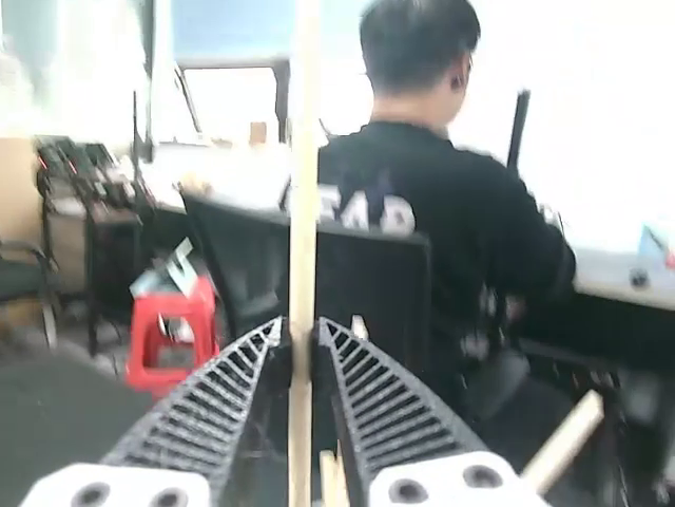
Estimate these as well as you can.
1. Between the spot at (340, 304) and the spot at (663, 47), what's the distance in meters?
1.53 m
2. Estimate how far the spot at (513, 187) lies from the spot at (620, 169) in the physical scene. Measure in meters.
1.18 m
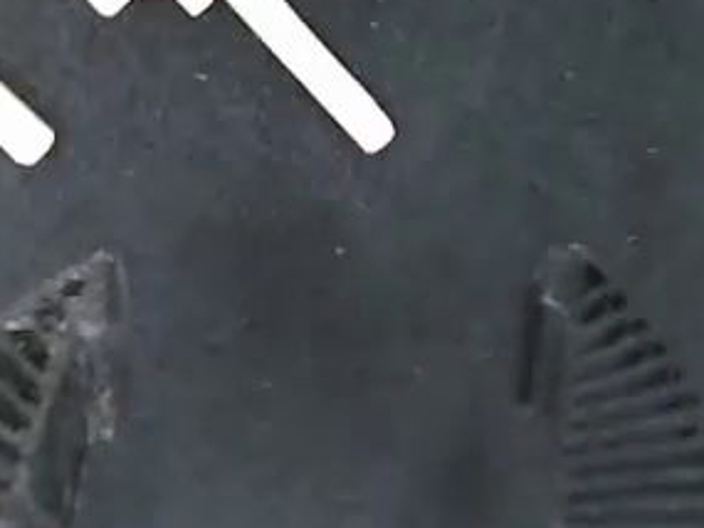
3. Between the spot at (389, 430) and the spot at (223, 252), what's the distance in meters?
0.04 m
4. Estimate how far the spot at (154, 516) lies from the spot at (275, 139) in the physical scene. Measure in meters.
0.06 m
